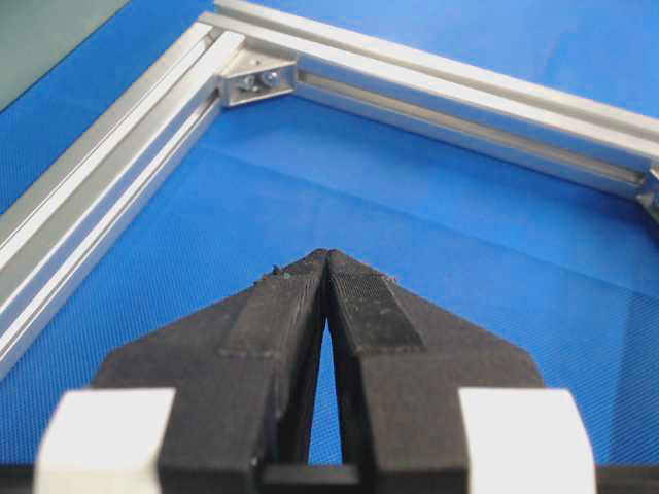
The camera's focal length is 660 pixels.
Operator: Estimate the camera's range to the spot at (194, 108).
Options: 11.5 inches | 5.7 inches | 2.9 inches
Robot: 11.5 inches
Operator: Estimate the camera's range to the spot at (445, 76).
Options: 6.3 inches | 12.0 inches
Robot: 12.0 inches
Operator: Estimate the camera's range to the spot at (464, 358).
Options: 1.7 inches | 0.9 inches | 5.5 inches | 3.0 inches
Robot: 3.0 inches
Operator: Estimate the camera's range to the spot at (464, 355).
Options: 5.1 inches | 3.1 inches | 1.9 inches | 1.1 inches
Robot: 3.1 inches
